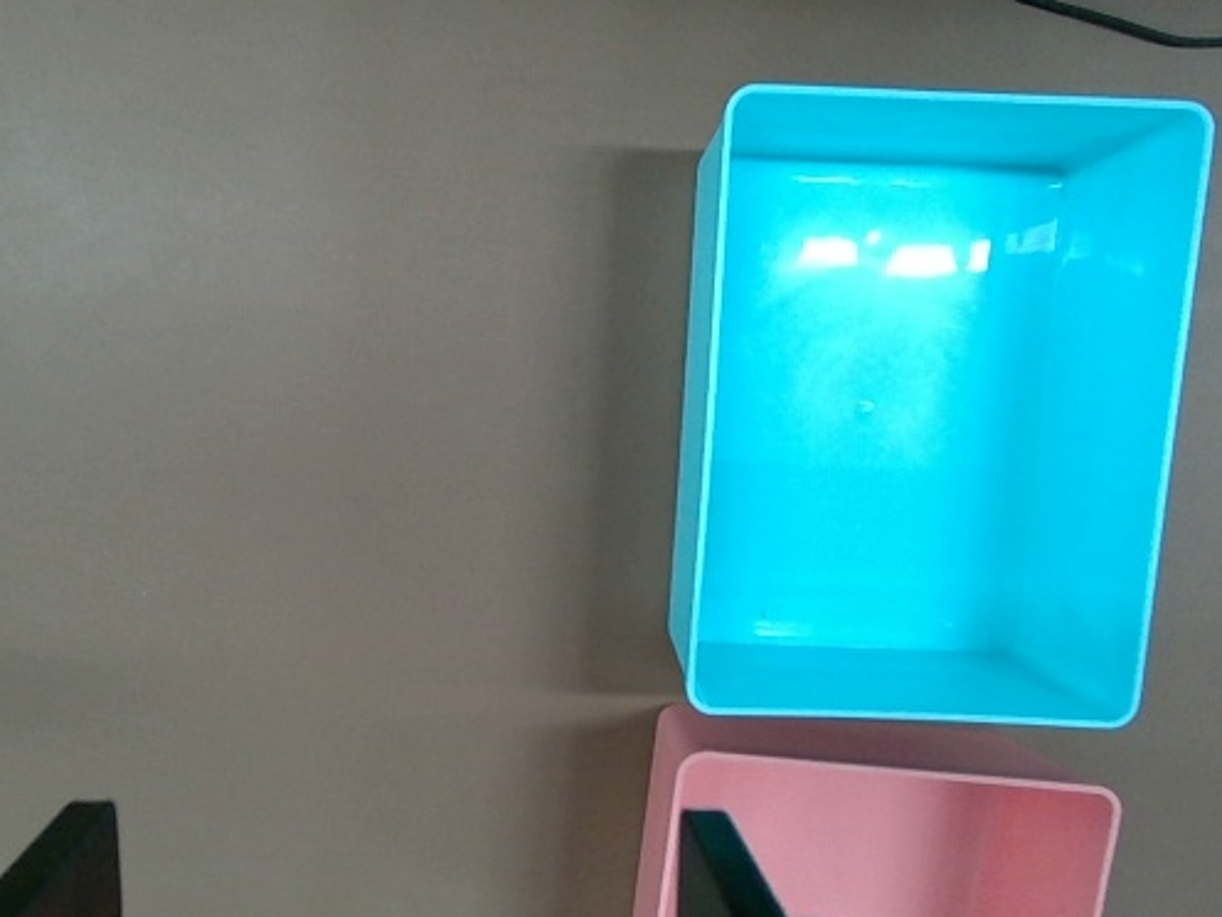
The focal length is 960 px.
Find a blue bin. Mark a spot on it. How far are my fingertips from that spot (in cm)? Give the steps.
Where the fingertips would meet: at (406, 829), depth ~ 16.4 cm
Blue bin: at (691, 454), depth ~ 53.7 cm
Ahead = object depth - fingertip depth = 53.7 - 16.4 = 37.3 cm
Right of the fingertips ~ 13.5 cm
Down from the fingertips ~ -7.5 cm
Total distance = sqrt(ahead**2 + right**2 + down**2) = sqrt(37.3**2 + 13.5**2 + (-7.5)**2) = 40.4 cm
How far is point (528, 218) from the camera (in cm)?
57.1
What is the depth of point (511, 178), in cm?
56.9
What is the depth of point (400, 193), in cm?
57.1
